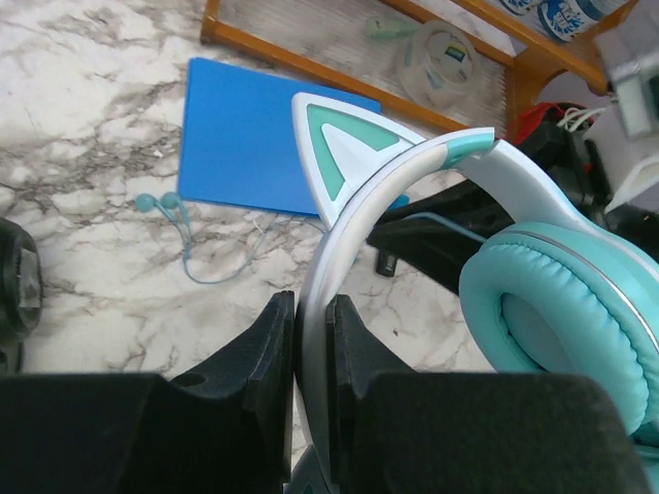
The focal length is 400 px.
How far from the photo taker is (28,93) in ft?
1.155

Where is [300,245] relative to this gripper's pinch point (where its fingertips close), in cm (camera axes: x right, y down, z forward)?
(-2.9, -2.6, 29.4)

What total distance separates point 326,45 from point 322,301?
1.576ft

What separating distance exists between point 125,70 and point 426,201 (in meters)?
0.331

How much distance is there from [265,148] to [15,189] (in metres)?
0.226

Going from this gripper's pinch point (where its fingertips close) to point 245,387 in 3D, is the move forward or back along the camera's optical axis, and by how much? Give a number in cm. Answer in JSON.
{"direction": "back", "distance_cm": 8.3}

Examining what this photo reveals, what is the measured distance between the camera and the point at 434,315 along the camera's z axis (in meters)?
0.509

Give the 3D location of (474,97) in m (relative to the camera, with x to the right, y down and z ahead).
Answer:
(0.223, -0.245, 0.634)

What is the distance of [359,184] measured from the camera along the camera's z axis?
0.144 m

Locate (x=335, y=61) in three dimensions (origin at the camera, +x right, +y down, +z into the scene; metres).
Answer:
(0.003, -0.247, 0.519)

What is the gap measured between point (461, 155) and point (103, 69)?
38.1 centimetres

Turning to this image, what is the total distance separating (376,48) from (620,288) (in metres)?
0.520

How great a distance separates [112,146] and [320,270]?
1.094 ft

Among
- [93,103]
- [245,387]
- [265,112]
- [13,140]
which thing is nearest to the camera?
[245,387]

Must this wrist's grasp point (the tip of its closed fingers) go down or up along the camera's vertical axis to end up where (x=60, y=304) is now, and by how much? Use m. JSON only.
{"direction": "down", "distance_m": 0.024}

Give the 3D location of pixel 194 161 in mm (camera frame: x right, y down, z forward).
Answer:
(-139, -91, 403)

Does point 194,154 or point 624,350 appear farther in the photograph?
point 194,154

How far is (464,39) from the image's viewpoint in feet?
1.823

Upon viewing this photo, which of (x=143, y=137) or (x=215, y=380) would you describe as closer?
(x=215, y=380)

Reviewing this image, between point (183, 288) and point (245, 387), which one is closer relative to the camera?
point (245, 387)

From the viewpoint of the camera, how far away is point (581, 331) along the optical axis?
0.134m

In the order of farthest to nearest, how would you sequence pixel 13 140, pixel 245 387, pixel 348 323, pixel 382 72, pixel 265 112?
pixel 382 72
pixel 265 112
pixel 13 140
pixel 348 323
pixel 245 387

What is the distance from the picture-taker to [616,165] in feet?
0.644

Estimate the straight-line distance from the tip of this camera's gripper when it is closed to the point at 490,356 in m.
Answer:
0.096

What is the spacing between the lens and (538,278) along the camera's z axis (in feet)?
0.474

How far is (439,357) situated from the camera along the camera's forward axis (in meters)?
0.498

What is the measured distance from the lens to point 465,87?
0.538 meters
